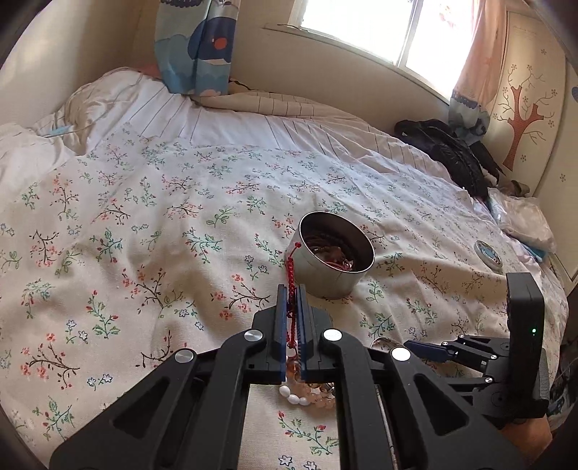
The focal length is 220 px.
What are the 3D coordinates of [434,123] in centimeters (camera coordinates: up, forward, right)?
(60.2, 89.6, 79.3)

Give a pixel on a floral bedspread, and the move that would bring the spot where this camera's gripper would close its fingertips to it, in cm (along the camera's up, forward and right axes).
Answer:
(145, 224), offset (5.0, 12.2, -18.8)

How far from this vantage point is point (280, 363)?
0.068 meters

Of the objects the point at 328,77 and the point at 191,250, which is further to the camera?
the point at 328,77

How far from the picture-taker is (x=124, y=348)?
134 millimetres

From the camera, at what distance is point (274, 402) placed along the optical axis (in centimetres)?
13.9

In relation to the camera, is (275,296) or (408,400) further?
(275,296)

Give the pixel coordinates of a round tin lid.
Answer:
[488, 254]

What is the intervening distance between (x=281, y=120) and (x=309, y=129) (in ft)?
0.335

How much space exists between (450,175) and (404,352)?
1.040 metres

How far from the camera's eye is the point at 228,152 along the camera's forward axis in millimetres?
462

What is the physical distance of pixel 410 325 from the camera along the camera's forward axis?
0.734 feet

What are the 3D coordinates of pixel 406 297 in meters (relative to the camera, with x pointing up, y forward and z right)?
(-0.081, 0.256, 0.158)

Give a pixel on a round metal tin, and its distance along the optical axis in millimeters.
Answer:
[334,256], 280 millimeters

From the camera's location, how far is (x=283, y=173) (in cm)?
43.4

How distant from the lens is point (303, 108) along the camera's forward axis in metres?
0.790

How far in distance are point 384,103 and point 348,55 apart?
1.101ft

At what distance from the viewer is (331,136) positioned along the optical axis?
0.689 metres

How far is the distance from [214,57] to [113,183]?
2.274 ft

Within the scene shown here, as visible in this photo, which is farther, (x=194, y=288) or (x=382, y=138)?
(x=382, y=138)

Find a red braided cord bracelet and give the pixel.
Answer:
[291,274]
